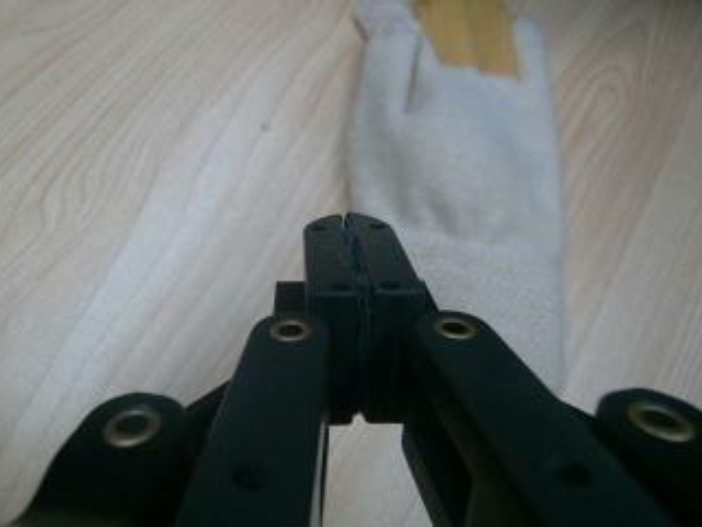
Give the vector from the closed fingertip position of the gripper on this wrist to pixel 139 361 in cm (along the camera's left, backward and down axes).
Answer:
(7.3, -4.4, 2.6)

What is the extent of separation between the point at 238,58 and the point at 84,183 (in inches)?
3.52

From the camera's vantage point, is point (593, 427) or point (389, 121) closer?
point (593, 427)

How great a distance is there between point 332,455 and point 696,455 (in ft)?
0.377

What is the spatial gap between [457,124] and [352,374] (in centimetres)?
12.6

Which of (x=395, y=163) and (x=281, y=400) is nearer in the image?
(x=281, y=400)

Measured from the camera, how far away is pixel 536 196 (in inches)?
7.55

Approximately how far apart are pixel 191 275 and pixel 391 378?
0.360 ft

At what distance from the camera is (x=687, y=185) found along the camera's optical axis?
8.58 inches

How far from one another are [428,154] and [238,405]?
13.7cm

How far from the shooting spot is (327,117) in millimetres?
208

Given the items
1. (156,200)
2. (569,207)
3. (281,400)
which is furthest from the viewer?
(569,207)

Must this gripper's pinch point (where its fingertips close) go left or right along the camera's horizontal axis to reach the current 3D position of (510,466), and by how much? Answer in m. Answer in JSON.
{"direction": "right", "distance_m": 0.017}

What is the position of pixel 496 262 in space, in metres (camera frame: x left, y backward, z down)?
(-0.054, -0.183, 0.000)

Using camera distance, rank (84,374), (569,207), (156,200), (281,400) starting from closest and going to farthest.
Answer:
(281,400) → (84,374) → (156,200) → (569,207)

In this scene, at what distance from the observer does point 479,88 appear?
0.197 metres

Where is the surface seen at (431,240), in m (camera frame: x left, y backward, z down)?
(-0.029, -0.177, -0.008)

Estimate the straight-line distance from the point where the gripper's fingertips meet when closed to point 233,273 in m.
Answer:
0.075

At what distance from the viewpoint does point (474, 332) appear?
0.257ft

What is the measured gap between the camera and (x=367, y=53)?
0.717 ft

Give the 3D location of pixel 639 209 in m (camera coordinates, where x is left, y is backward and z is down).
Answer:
(-0.120, -0.210, -0.023)

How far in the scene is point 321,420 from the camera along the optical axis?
0.193 ft

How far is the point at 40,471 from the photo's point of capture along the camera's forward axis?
0.141 m

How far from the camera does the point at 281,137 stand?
0.201m

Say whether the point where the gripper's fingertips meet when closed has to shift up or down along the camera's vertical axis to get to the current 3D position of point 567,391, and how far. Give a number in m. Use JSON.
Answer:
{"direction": "down", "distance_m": 0.038}
